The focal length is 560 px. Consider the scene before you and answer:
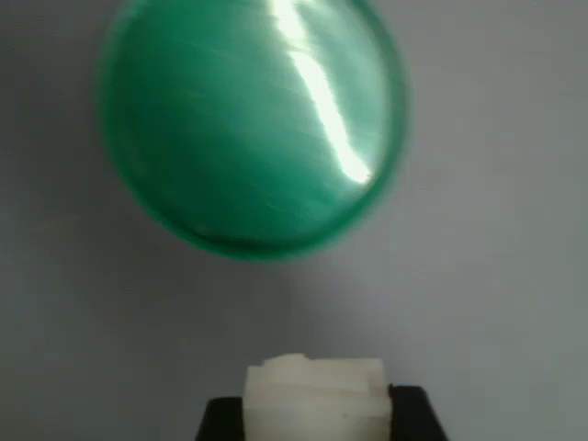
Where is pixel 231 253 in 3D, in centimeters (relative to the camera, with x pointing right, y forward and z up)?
(-2.1, 17.9, -1.0)

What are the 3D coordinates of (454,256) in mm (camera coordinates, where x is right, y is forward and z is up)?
(54, 189, -12)

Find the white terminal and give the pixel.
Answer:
(315, 396)

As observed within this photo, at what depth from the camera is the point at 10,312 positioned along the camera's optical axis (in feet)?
0.606

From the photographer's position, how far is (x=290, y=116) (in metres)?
0.170

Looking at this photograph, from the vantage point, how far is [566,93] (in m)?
0.178

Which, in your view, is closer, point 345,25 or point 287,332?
point 345,25

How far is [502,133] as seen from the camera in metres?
0.180

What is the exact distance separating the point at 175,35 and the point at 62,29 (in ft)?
0.111

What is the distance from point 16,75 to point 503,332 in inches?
7.00

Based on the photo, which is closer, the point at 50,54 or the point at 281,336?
the point at 50,54

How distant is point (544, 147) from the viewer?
18.2 cm

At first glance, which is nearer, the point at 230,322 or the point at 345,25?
the point at 345,25

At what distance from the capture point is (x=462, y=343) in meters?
0.196

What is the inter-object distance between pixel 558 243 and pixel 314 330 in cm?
8.7

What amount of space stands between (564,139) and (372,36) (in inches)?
2.81

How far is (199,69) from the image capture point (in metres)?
0.166

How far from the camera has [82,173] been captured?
175 mm
